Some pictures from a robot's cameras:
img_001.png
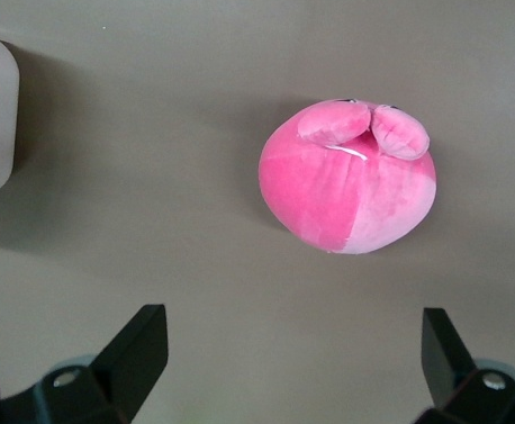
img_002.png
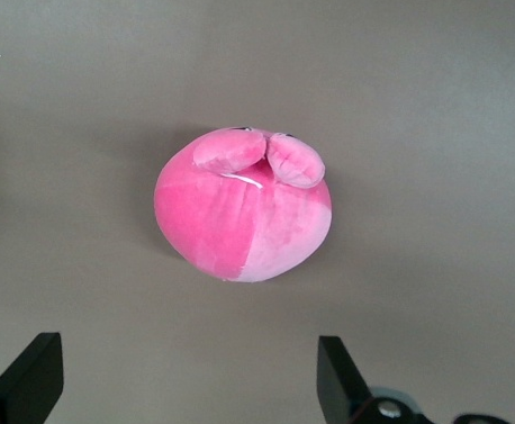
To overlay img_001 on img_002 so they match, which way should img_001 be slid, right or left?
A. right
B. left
B.

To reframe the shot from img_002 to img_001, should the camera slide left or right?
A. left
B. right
A.

